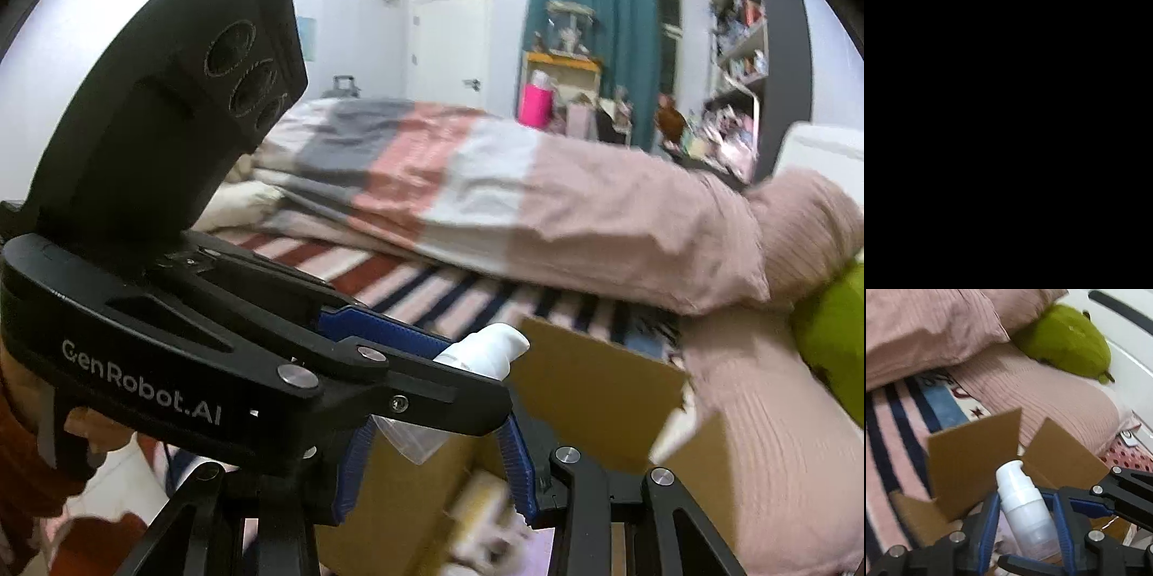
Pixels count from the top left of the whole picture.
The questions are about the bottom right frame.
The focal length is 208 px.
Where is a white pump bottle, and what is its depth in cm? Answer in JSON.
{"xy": [1025, 509], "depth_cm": 11.2}
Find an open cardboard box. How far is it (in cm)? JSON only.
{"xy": [973, 458], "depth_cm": 21.8}
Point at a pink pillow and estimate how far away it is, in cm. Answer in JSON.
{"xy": [1023, 299], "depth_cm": 47.1}
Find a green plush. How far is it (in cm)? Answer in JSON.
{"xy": [1067, 342], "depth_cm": 56.5}
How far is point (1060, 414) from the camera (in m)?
0.446
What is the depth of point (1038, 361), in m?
0.652
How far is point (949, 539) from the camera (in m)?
0.077
